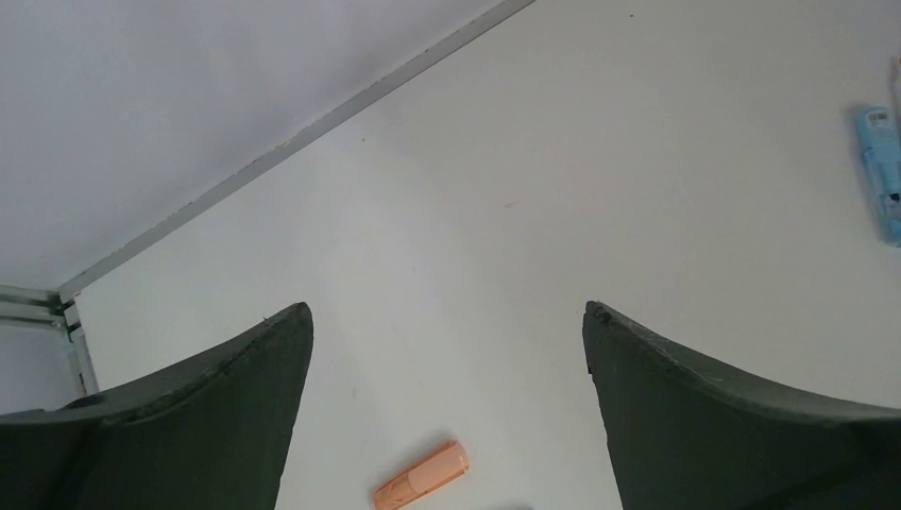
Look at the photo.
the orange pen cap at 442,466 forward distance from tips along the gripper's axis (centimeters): 2.1
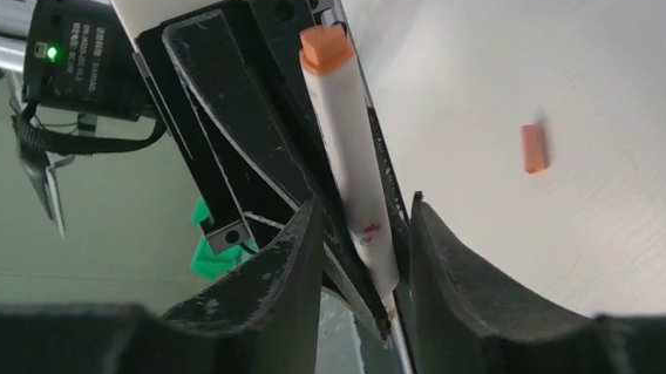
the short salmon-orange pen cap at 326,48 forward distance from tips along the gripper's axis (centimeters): 0.6
